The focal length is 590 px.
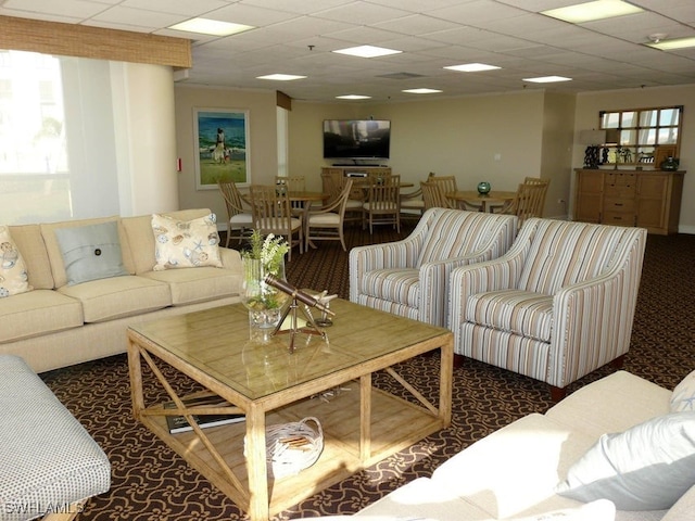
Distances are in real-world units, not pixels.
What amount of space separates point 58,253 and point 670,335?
442cm

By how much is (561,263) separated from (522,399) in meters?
0.95

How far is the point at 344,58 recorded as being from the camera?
6344mm

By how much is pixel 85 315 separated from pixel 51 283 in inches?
20.0

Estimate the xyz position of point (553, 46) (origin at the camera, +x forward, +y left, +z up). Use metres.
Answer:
(5.55, -1.93, 2.01)

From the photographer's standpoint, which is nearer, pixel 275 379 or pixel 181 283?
pixel 275 379

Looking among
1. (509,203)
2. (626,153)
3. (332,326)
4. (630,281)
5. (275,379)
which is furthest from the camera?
(626,153)

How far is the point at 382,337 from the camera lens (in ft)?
9.23

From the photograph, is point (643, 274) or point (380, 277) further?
point (643, 274)

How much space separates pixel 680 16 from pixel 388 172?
6712 mm

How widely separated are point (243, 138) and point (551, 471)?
8.84 meters

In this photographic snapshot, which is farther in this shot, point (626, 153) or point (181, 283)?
point (626, 153)

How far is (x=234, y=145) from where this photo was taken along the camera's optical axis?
9758 mm

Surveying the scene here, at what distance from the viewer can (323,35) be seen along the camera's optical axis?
5.07 meters

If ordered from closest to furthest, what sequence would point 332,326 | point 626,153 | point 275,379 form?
point 275,379 < point 332,326 < point 626,153

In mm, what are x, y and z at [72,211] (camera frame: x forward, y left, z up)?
(5297, 2464, 442)

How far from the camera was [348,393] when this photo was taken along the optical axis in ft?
10.8

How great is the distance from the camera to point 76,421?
6.97ft

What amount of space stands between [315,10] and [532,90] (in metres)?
6.61

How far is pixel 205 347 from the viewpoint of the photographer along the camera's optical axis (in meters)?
2.67

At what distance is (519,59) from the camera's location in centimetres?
636

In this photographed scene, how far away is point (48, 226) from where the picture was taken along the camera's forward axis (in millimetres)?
4004

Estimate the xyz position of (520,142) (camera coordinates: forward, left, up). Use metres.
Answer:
(10.23, -2.99, 2.04)
